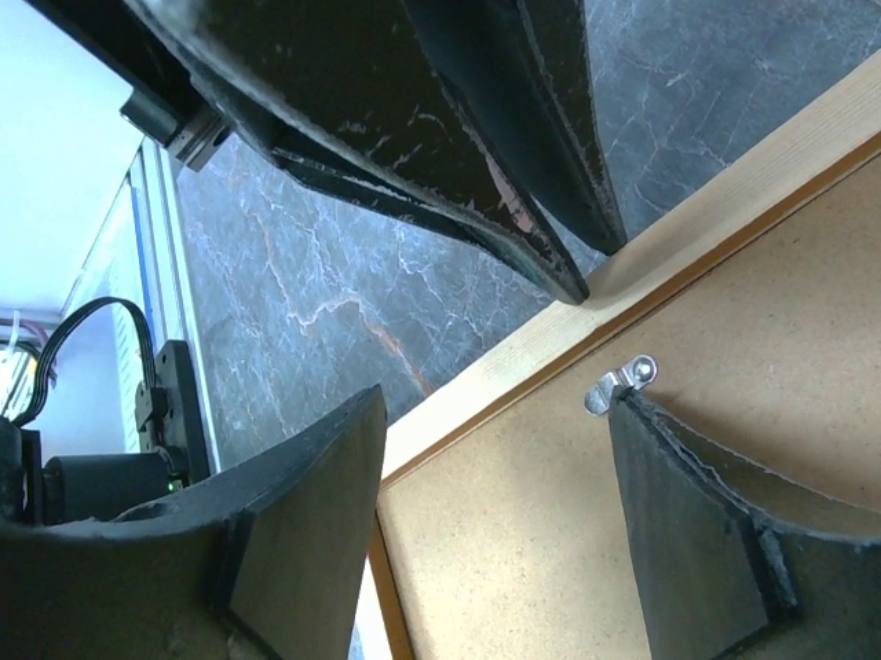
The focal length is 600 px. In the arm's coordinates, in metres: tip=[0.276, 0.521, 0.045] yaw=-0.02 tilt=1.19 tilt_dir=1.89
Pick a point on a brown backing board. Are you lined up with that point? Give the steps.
Brown backing board: pixel (873, 349)
Spot straight below the gripper: (556, 403)
Offset right in the picture ≈ 0.079 m
Offset up in the picture ≈ 0.009 m
Picture right, in the arm's axes = (cos(yaw), sin(yaw)) = (cos(-0.02), sin(-0.02)) = (1.000, -0.020)
Picture up, in the arm's axes = (-sin(yaw), cos(yaw)) = (0.020, 1.000)
Move = offset right * picture right + offset up * picture up = 0.079 * (1.000, -0.020) + 0.009 * (0.020, 1.000) = (0.079, 0.007) m
Goal = tip + move = (0.276, 0.521) + (0.079, 0.007) = (0.355, 0.528) m
Length of the move = sqrt(0.079^2 + 0.007^2) = 0.079 m
Lined up (within 0.02 m)? 0.079 >= 0.02, so no
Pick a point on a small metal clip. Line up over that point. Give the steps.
Small metal clip: pixel (633, 374)
Spot straight below the gripper: (556, 403)
Offset right in the picture ≈ 0.025 m
Offset up in the picture ≈ 0.006 m
Picture right, in the arm's axes = (cos(yaw), sin(yaw)) = (cos(-0.02), sin(-0.02)) = (1.000, -0.020)
Picture up, in the arm's axes = (-sin(yaw), cos(yaw)) = (0.020, 1.000)
Move = offset right * picture right + offset up * picture up = 0.025 * (1.000, -0.020) + 0.006 * (0.020, 1.000) = (0.025, 0.005) m
Goal = tip + move = (0.276, 0.521) + (0.025, 0.005) = (0.301, 0.526) m
Length of the move = sqrt(0.025^2 + 0.005^2) = 0.025 m
Lined up to begin with (within 0.02 m)? 0.025 >= 0.02, so no
